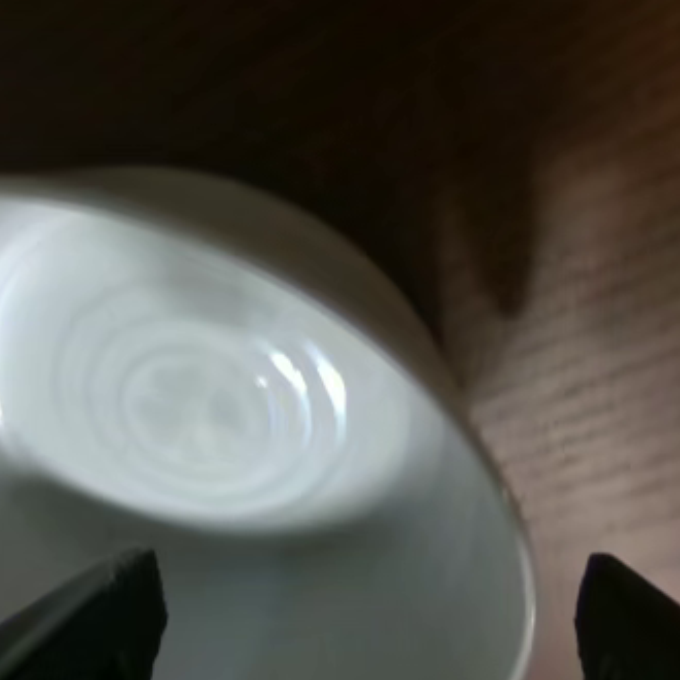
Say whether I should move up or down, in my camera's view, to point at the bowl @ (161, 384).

up

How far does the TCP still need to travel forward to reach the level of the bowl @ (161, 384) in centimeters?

4.5 centimeters

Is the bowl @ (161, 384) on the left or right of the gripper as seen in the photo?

left

